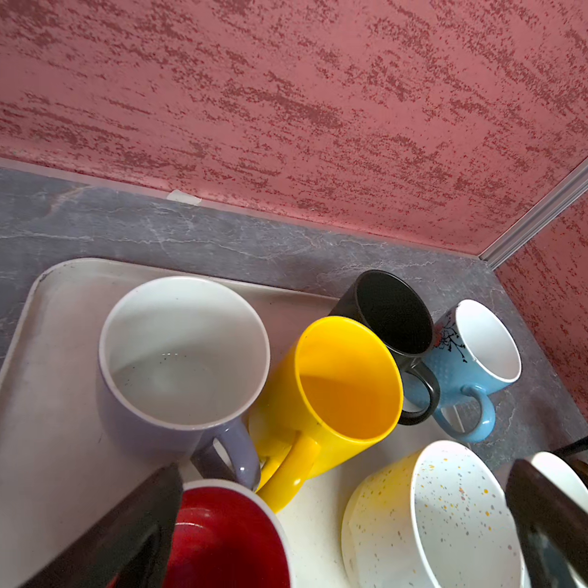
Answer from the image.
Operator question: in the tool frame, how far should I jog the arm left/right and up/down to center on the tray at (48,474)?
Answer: left 16.5 cm, then down 8.2 cm
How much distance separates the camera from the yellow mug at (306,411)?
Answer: 18.2 cm
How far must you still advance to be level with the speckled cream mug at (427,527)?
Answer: 9.8 cm
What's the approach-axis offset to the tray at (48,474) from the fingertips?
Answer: 6.4 cm
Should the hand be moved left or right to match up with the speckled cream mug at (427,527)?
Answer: right
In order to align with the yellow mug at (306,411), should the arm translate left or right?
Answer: left
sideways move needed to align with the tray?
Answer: left 16.5 cm
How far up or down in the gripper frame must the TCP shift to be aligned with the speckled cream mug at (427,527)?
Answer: down 19.3 cm
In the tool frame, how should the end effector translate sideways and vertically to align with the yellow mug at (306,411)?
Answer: left 1.9 cm, then down 4.9 cm
